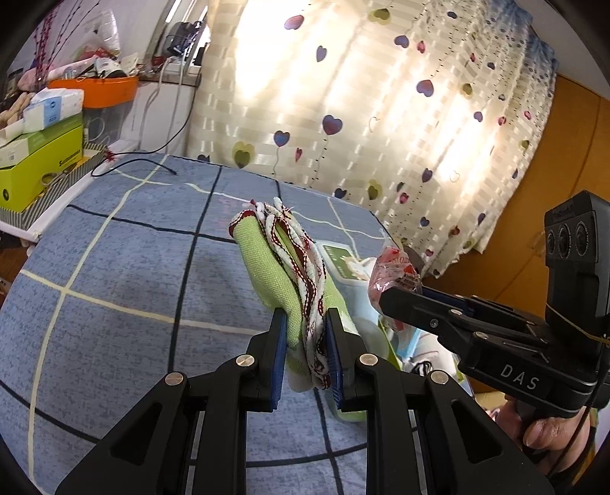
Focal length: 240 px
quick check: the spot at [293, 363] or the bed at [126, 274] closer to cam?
the spot at [293, 363]
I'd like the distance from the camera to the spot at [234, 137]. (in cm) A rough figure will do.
The depth is 56 centimeters.
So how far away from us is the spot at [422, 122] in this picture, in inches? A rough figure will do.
Depth: 24 inches.
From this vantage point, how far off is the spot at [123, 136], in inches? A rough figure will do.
Roughly 20 inches.
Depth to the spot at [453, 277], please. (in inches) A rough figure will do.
40 inches or so.
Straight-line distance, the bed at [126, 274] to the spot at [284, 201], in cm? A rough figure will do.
My estimate is 40 centimeters.
